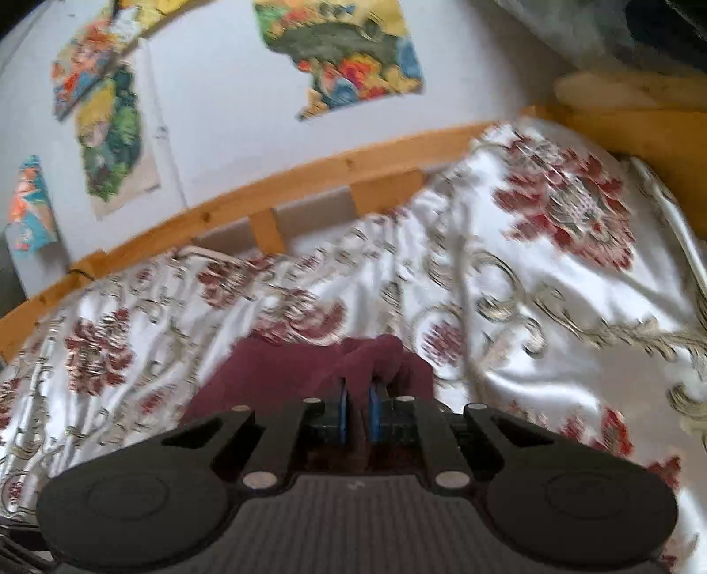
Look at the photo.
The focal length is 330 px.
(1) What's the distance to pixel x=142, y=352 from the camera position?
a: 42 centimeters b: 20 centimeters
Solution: a
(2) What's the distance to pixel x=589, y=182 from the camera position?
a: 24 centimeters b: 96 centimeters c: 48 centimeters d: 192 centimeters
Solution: a
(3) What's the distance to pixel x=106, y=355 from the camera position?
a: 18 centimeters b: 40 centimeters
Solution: b
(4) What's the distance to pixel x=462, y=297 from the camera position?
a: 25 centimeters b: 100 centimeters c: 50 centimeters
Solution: a
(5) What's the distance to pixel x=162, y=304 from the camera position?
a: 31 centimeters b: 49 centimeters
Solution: b
